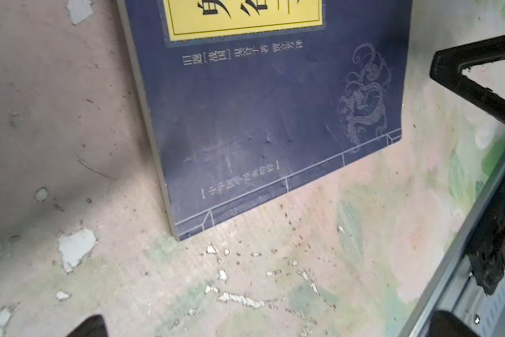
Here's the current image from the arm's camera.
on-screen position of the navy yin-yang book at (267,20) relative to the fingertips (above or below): Above
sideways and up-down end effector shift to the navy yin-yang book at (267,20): Right 0 cm and up 6 cm
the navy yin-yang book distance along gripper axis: 12 cm
